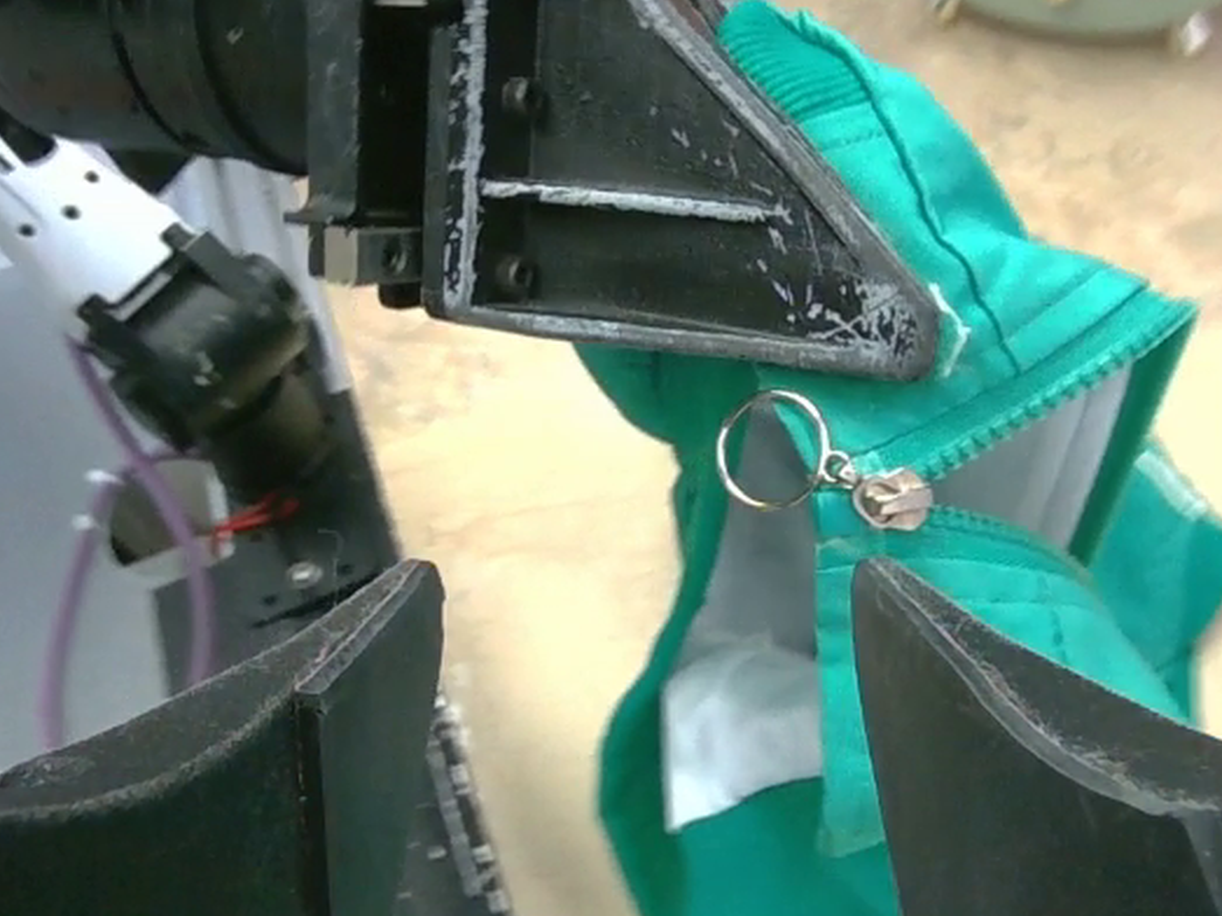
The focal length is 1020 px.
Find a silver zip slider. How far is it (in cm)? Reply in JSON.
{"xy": [893, 491], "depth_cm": 16.7}
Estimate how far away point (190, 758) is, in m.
0.076
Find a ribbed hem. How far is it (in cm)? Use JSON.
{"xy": [797, 59], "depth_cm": 17.1}
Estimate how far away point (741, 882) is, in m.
0.313
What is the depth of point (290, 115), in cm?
18.6
